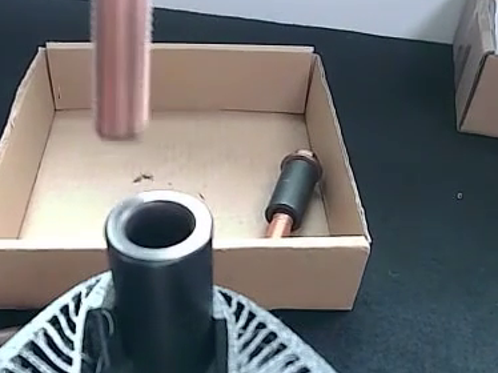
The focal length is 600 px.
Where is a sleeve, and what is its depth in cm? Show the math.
Pixel: (160, 339)
Opposite edges: (113, 291), (213, 289)
Apparent size = √((213 - 113)² + (291 - 289)²) = 100 px
Physical size ≈ 1.9 cm
Distance from the camera = focal length × physical size / apparent size = 600 × 1.9 / 100 = 11.4 cm
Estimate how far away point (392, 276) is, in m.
0.279
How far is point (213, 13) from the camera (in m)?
0.456
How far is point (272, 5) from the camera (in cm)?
44.1
